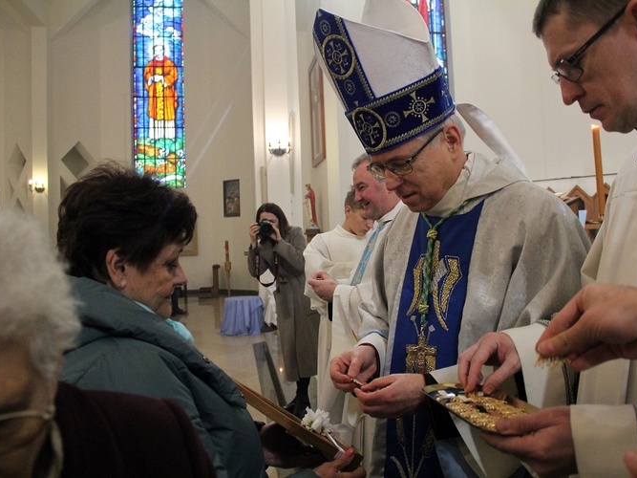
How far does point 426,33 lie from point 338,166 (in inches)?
250

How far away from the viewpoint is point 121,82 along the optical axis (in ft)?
48.4

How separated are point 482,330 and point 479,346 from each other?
0.28m

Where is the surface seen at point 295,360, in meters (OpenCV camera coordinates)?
(-0.20, 1.09, 4.84)

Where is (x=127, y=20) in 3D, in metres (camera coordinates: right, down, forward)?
(-5.24, -5.99, 14.95)

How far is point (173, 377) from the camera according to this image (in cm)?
121

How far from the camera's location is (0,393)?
61 cm

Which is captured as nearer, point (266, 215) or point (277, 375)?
point (266, 215)

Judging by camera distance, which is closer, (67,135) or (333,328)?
(333,328)

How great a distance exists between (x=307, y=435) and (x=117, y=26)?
621 inches

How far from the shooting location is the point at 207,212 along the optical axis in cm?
1526

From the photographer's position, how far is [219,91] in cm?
1500

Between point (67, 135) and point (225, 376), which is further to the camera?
point (67, 135)

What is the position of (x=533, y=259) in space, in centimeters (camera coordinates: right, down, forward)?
(65, 6, 161)

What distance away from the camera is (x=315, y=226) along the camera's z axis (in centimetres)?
972

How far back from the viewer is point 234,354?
23.7ft

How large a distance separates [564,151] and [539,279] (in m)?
8.91

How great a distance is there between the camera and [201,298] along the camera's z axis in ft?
47.5

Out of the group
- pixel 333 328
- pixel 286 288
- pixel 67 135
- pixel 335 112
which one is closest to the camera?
pixel 333 328

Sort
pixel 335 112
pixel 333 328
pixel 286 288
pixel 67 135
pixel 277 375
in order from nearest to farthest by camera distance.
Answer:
pixel 333 328 < pixel 286 288 < pixel 277 375 < pixel 335 112 < pixel 67 135

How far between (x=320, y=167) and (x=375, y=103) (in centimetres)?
806

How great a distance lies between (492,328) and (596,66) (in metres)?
0.83

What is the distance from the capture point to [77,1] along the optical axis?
1399cm
